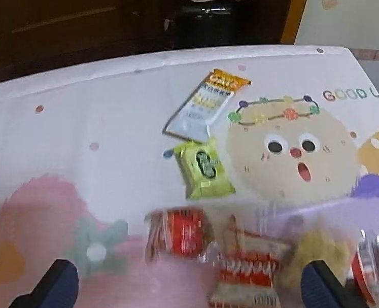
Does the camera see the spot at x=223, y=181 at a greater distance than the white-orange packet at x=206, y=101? no
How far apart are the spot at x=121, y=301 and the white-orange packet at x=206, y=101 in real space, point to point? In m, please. My estimate is 0.245 metres.
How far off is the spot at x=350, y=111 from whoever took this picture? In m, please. 0.404 metres from the camera.
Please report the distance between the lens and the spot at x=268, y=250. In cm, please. It's 28.4 centimetres away.
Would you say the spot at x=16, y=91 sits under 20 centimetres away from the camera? no
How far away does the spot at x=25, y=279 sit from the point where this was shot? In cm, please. Close to 27.6 centimetres.
